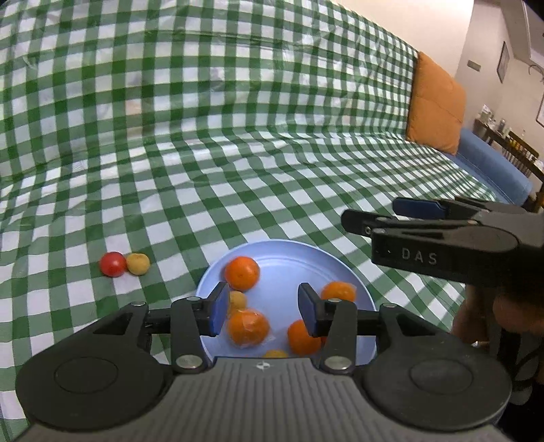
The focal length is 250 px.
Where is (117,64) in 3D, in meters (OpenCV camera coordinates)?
(-0.277, -0.305, 0.341)

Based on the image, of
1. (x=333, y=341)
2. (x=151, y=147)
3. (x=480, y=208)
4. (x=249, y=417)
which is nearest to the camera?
(x=249, y=417)

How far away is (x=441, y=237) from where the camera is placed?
108 mm

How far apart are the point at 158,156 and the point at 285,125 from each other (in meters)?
0.35

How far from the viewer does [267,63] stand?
1.683 feet

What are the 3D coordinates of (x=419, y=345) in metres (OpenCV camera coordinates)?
(0.047, 0.036, 0.060)

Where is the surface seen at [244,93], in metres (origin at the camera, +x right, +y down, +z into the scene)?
(-0.047, -0.311, 0.530)

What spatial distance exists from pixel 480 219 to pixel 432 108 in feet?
3.59

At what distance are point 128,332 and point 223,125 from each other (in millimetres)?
558

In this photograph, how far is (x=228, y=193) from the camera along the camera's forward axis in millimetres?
406

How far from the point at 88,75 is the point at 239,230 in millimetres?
410

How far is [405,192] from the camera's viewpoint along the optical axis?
559mm

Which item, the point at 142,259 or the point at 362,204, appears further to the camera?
the point at 362,204

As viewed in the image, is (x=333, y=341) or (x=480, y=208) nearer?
(x=333, y=341)

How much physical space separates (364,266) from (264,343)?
193mm

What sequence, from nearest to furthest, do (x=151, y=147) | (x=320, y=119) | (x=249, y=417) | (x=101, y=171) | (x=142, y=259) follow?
(x=249, y=417)
(x=142, y=259)
(x=101, y=171)
(x=151, y=147)
(x=320, y=119)

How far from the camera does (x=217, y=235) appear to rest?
0.34 meters

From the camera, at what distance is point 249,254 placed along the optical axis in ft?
0.99

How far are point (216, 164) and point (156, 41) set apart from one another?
11.27 inches

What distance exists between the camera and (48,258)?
237mm

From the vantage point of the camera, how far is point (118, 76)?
358 mm

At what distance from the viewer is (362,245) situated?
1.257ft

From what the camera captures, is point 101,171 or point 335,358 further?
point 101,171
